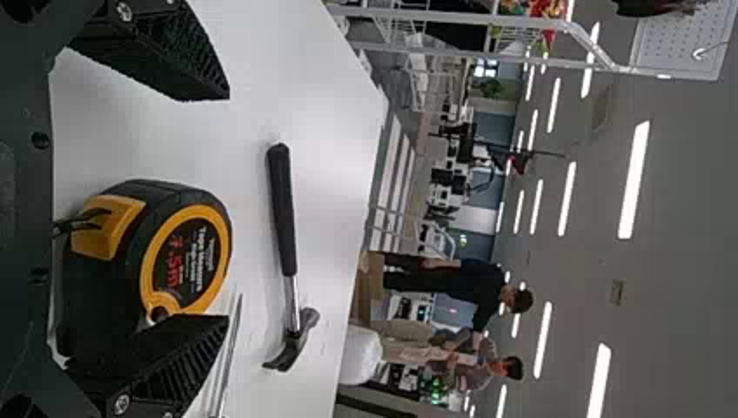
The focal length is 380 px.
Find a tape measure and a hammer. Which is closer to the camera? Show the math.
Tape measure: pixel (145, 263), depth ≈ 16.2 cm
Hammer: pixel (303, 321), depth ≈ 45.2 cm
Compare the depths: 16.2 < 45.2
Closer to the camera: tape measure
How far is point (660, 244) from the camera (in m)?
3.366
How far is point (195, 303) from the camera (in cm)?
19.8
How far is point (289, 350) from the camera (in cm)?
42.3
